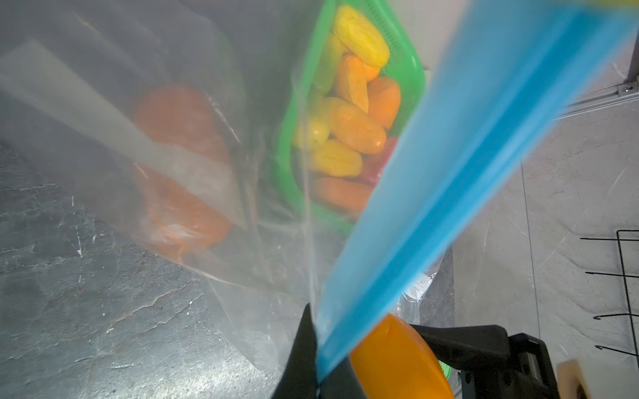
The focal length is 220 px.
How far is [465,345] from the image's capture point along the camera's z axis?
163mm

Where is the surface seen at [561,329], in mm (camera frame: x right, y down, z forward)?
(616, 331, 567)

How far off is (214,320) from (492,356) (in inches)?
10.14

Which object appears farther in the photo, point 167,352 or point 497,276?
point 497,276

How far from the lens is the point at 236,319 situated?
0.265 metres

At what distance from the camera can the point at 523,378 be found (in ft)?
0.485

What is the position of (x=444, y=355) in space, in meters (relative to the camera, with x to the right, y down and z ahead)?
(0.103, 0.127, 0.184)

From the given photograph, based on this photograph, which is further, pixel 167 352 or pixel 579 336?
pixel 579 336

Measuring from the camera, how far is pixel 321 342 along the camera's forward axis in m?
0.072

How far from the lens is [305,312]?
8.5cm

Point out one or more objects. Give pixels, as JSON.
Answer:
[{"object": "green plastic basket", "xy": [413, 72]}, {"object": "clear zip-top bag", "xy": [450, 180]}]

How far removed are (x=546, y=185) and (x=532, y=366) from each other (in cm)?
71.1

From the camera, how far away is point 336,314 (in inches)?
3.41

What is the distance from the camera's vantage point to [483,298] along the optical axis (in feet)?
2.282

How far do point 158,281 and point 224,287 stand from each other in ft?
0.216

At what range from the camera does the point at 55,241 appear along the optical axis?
7.10 inches

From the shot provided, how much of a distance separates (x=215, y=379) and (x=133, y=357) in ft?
0.283

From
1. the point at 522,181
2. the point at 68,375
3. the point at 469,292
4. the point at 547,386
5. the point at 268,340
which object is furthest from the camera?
the point at 469,292
